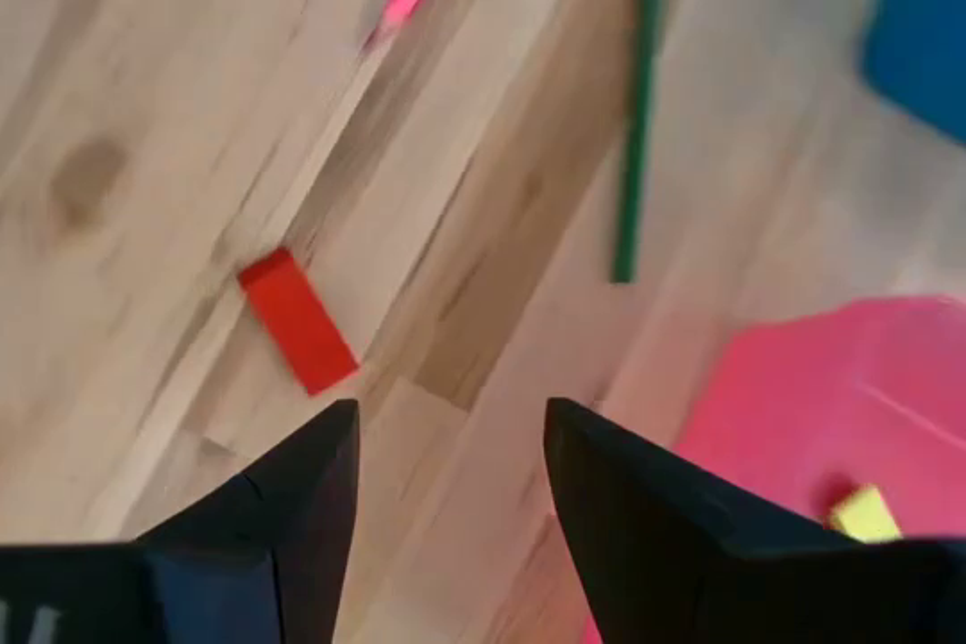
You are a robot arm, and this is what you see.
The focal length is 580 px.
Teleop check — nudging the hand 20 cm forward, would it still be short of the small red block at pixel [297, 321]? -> no
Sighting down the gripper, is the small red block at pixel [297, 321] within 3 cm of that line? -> no
